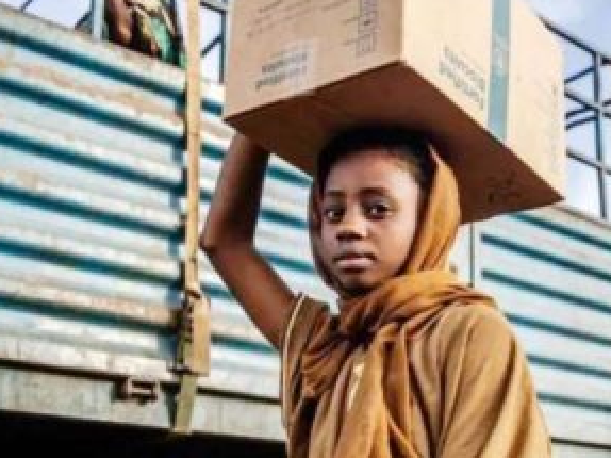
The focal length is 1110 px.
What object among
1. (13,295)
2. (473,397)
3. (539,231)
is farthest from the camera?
(539,231)

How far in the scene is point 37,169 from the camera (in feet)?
8.69

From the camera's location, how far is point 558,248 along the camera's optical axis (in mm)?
3769

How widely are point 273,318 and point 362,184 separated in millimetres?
273

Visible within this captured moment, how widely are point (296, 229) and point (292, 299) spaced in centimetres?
165

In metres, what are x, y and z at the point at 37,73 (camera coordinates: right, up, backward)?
(-0.64, 0.37, -2.71)

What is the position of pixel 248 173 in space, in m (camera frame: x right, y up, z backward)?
(-0.08, 0.07, -1.50)

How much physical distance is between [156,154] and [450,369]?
183 centimetres

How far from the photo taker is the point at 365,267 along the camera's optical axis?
126cm

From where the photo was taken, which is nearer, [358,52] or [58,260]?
[358,52]

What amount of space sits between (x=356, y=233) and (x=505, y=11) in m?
0.38

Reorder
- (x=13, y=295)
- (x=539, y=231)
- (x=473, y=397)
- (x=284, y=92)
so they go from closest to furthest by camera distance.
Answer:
(x=473, y=397), (x=284, y=92), (x=13, y=295), (x=539, y=231)

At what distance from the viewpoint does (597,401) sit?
3.73 m

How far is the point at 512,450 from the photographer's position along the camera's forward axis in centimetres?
107

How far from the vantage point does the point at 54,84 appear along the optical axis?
2730mm

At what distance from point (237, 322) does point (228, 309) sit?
1.6 inches

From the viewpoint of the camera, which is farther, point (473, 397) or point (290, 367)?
point (290, 367)

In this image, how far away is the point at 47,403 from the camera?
2.50 m

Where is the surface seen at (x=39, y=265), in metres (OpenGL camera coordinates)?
(-0.61, -0.08, -2.59)

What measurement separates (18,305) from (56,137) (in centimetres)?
42

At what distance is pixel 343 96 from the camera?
127cm

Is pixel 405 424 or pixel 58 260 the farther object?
pixel 58 260

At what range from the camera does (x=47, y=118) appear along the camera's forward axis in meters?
2.70
